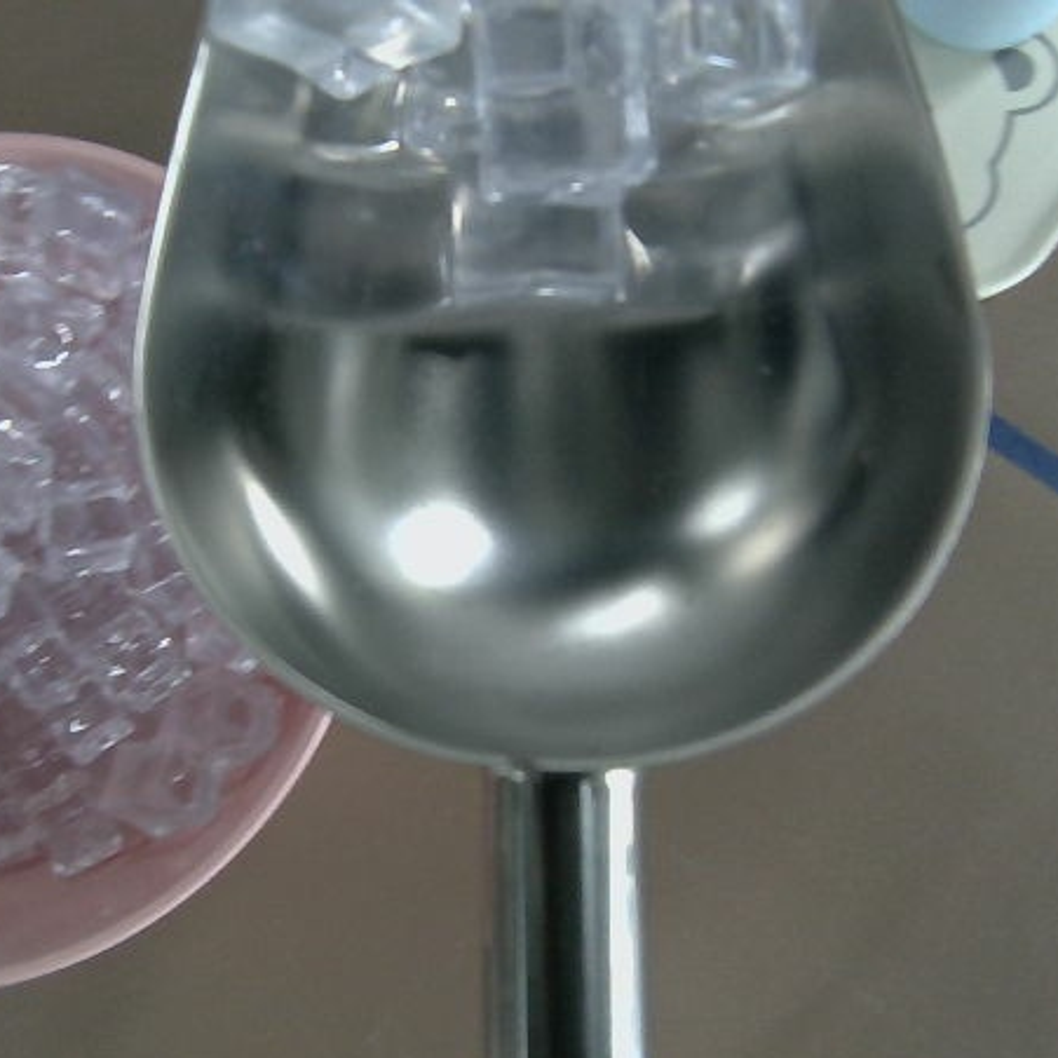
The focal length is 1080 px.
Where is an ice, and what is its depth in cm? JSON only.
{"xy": [348, 45], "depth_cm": 14.6}
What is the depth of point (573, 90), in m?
0.14
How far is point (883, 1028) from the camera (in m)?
0.31
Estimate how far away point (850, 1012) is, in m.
0.31
